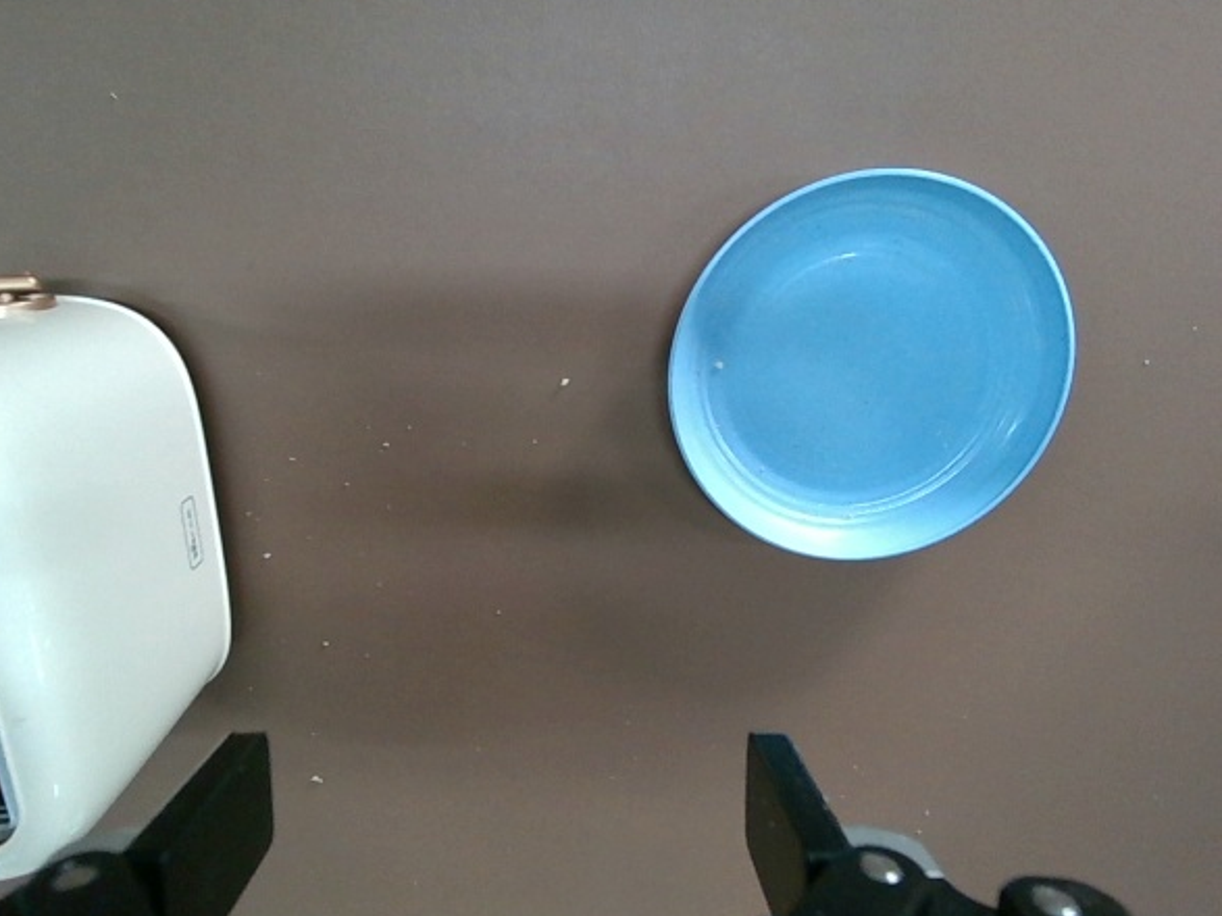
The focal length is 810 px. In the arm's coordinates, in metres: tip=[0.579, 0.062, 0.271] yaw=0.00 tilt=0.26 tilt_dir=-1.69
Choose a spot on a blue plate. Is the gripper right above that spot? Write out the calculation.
Blue plate: pixel (873, 367)
Spot straight below the gripper: (558, 380)
Error right in the picture ≈ 0.163 m
Error up in the picture ≈ 0.006 m
Picture right, in the arm's axes = (cos(yaw), sin(yaw)) = (cos(0.00), sin(0.00)) = (1.000, 0.000)
Picture up, in the arm's axes = (-sin(yaw), cos(yaw)) = (0.000, 1.000)
Move = error right × picture right + error up × picture up = 0.163 × (1.000, 0.000) + 0.006 × (0.000, 1.000) = (0.163, 0.006) m
Goal = tip + move = (0.579, 0.062) + (0.163, 0.006) = (0.742, 0.068) m
Distance to move = √(0.163² + 0.006²) = 0.163 m
Lined up (within 0.02 m)? 0.163 ≥ 0.02, so no
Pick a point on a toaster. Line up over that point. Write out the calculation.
Toaster: pixel (59, 579)
Spot straight below the gripper: (558, 380)
Error right in the picture ≈ -0.189 m
Error up in the picture ≈ -0.036 m
Picture right, in the arm's axes = (cos(yaw), sin(yaw)) = (cos(0.00), sin(0.00)) = (1.000, 0.000)
Picture up, in the arm's axes = (-sin(yaw), cos(yaw)) = (0.000, 1.000)
Move = error right × picture right + error up × picture up = -0.189 × (1.000, 0.000) + (-0.036) × (0.000, 1.000) = (-0.189, -0.036) m
Goal = tip + move = (0.579, 0.062) + (-0.189, -0.036) = (0.390, 0.026) m
Distance to move = √((-0.189)² + (-0.036)²) = 0.192 m
Already lined up (within 0.02 m)? 0.192 ≥ 0.02, so no
